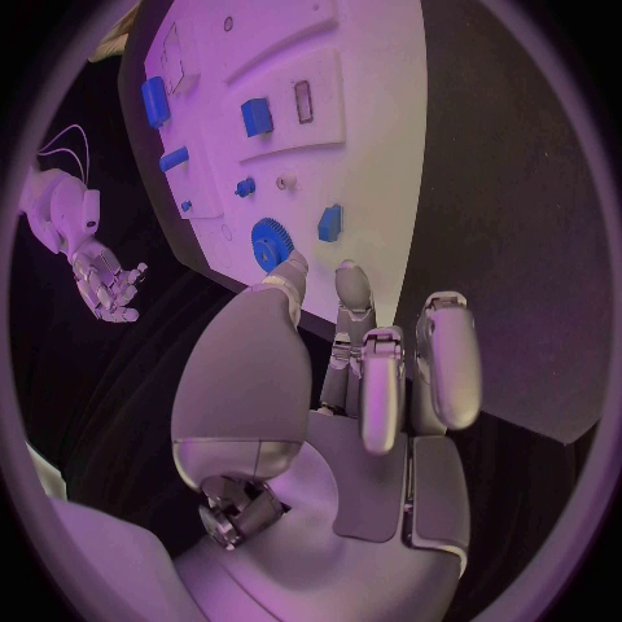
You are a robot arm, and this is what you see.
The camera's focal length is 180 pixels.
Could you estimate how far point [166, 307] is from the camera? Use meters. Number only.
0.796
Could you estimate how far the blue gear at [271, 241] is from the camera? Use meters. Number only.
0.182
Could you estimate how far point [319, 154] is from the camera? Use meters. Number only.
0.115
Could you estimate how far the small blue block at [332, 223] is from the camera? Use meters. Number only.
0.128
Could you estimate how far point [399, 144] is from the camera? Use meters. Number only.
0.085
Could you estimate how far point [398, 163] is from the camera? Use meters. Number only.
0.092
